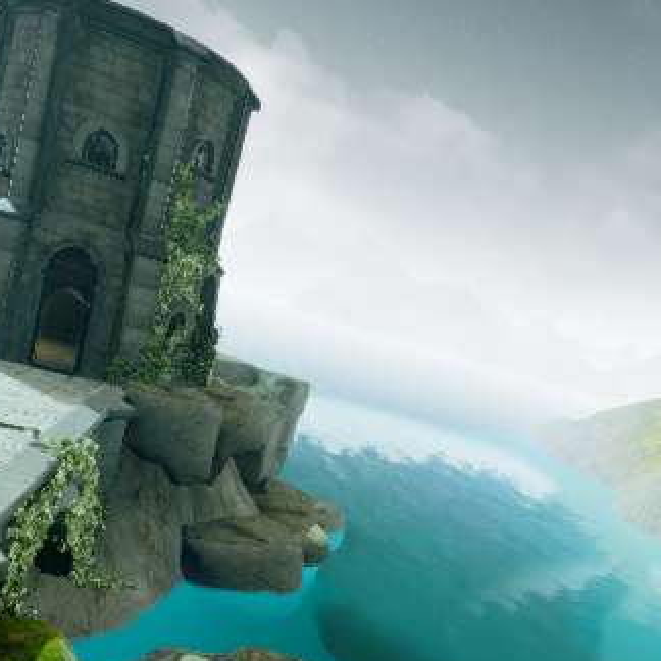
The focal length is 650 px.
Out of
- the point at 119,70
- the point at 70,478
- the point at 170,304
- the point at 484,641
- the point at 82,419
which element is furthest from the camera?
the point at 484,641

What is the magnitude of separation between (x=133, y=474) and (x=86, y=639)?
4881 mm

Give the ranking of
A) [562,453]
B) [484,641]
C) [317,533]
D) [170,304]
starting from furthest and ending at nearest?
[562,453] → [484,641] → [317,533] → [170,304]

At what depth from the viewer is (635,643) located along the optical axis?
29047 millimetres

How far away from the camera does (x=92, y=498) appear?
15714 millimetres

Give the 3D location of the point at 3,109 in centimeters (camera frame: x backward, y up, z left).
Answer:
(-2099, 586, 882)

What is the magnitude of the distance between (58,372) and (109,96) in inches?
303

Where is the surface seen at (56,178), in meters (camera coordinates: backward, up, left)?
(-19.94, 3.86, 7.19)

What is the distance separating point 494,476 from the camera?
59.9m

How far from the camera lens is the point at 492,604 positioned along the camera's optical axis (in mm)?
36763

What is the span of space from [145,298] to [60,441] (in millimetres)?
7602

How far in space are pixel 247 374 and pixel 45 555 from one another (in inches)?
552

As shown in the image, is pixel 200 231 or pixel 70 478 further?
pixel 200 231

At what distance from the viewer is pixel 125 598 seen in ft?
55.4

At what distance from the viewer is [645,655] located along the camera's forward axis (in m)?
28.2

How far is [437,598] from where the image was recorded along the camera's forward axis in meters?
37.4

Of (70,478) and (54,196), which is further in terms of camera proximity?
(54,196)

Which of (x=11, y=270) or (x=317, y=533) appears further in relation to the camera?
(x=317, y=533)

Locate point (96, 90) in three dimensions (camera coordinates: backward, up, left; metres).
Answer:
(-19.87, 6.16, 6.00)

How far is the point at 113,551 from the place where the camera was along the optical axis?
17.6 m

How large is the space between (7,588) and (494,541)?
1603 inches

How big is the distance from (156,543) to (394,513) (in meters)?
37.5

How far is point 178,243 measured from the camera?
2124cm
